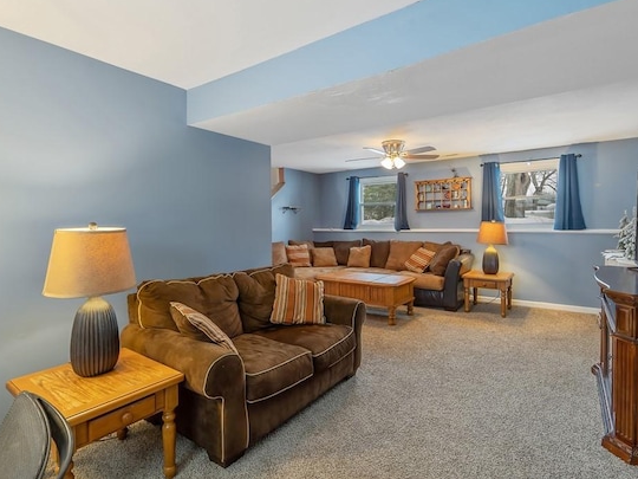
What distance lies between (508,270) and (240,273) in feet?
14.2

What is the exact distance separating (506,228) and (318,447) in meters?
4.66

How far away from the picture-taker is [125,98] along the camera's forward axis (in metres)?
2.56

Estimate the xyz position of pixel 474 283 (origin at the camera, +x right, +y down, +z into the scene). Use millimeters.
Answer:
(2138, 599, 4982)

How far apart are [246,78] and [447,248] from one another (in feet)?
13.2

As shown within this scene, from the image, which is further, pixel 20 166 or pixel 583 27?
pixel 20 166

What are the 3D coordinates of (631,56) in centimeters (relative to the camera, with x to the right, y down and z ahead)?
(163, -96, 188)

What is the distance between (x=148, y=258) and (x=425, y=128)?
312cm

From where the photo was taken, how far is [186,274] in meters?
3.03

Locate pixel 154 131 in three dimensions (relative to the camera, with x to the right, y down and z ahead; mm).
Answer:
(-1267, -827, 2738)

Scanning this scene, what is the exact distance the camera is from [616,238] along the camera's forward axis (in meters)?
4.70

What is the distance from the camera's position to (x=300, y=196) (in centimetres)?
718

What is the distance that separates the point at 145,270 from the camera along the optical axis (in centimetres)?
273

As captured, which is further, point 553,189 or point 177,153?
point 553,189

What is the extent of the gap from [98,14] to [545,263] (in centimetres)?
569

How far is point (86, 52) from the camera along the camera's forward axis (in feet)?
7.53

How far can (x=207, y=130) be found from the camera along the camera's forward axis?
315cm

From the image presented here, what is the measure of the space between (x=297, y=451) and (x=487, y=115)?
3.34 metres

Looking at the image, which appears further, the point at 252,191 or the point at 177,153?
the point at 252,191

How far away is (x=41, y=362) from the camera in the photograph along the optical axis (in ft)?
7.15

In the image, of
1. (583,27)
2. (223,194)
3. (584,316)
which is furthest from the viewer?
(584,316)

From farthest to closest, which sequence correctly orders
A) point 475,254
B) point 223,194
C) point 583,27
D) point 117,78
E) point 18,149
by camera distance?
point 475,254, point 223,194, point 117,78, point 18,149, point 583,27

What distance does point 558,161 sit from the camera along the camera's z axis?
5.12 m
